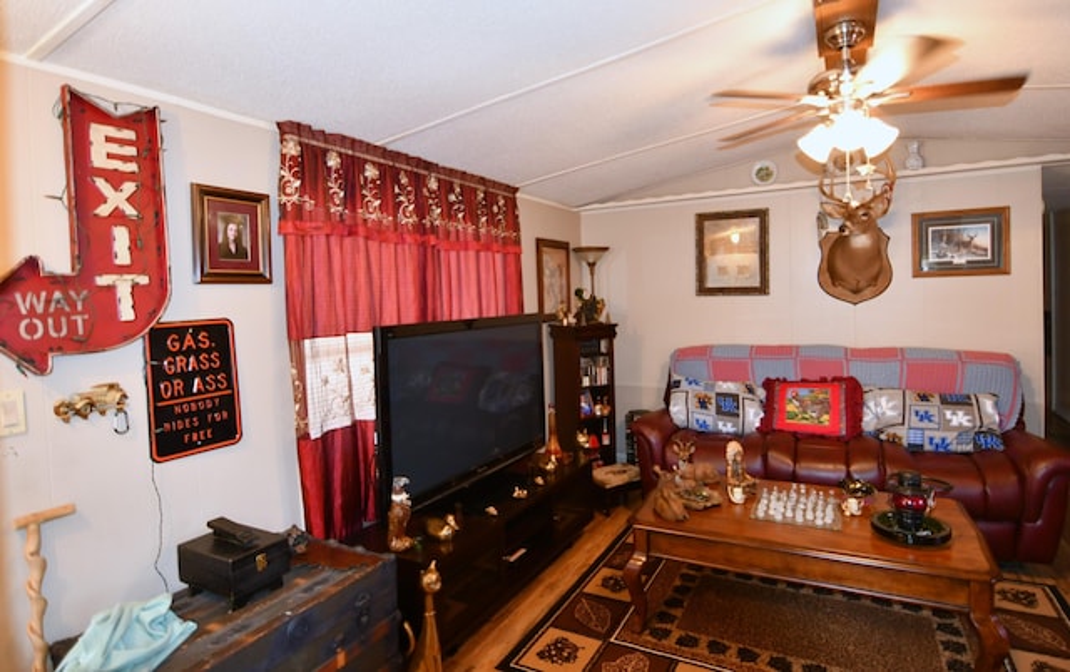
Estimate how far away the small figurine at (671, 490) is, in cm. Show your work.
Endpoints: (659, 467), (673, 521)
Actual size ≈ 24.1 cm
Size in pixels = √((673 − 659)² + (521 − 467)²) = 56 px
Focal length ≈ 590 px
Depth = focal length × actual size / size in pixels = 590 × 24.1 / 56 = 253.9 cm
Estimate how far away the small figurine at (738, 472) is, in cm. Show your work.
Endpoints: (736, 440), (741, 504)
Actual size ≈ 31.1 cm
Size in pixels = √((741 − 736)² + (504 − 440)²) = 64 px
Depth = focal length × actual size / size in pixels = 590 × 31.1 / 64 = 286.7 cm
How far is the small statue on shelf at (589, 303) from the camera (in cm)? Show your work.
Endpoints: (582, 288), (582, 324)
Actual size ≈ 26.7 cm
Size in pixels = 324 − 288 = 36 px
Depth = focal length × actual size / size in pixels = 590 × 26.7 / 36 = 437.6 cm
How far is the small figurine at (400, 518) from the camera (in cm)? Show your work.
Endpoints: (400, 476), (400, 551)
Actual size ≈ 28.8 cm
Size in pixels = 551 − 476 = 75 px
Depth = focal length × actual size / size in pixels = 590 × 28.8 / 75 = 226.6 cm
